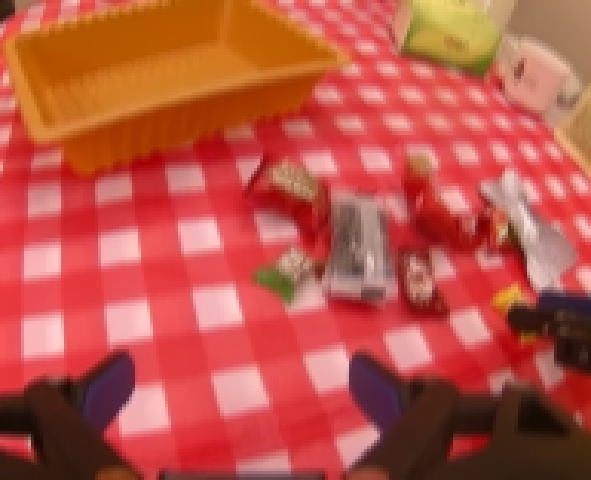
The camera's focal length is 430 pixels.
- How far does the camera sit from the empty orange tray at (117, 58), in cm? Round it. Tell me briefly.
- It's about 40cm away.
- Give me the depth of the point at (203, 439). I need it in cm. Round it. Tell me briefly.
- The camera is 20cm from the point at (203, 439).
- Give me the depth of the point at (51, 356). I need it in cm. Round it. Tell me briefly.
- It's 21cm away.
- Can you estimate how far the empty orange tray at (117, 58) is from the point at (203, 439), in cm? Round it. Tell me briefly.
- Around 38cm.
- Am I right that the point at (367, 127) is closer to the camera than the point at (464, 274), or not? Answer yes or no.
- No
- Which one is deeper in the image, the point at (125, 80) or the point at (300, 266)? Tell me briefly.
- My answer is the point at (125, 80).
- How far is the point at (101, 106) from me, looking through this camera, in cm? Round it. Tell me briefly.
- Close to 36cm.
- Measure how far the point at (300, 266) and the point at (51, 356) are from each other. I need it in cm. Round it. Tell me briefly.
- Roughly 16cm in a straight line.
